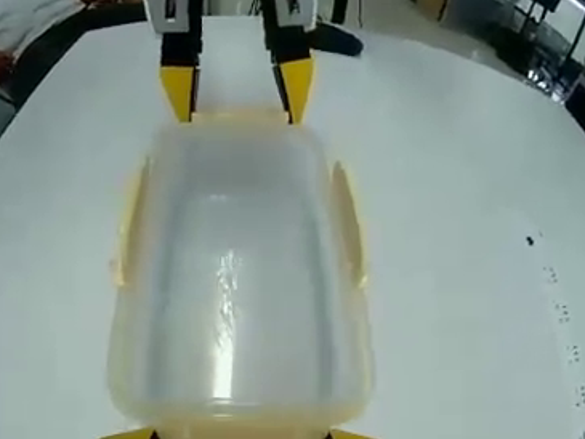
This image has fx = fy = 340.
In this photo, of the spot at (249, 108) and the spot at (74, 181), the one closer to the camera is the spot at (74, 181).
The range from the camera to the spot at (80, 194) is 24.4cm.
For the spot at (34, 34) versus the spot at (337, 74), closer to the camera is the spot at (337, 74).
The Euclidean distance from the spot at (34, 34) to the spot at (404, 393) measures 114.1cm.
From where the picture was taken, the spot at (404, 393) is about 19.0cm away.
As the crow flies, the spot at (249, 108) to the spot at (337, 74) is 15.8cm.
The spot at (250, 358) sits 17.0cm from the camera.
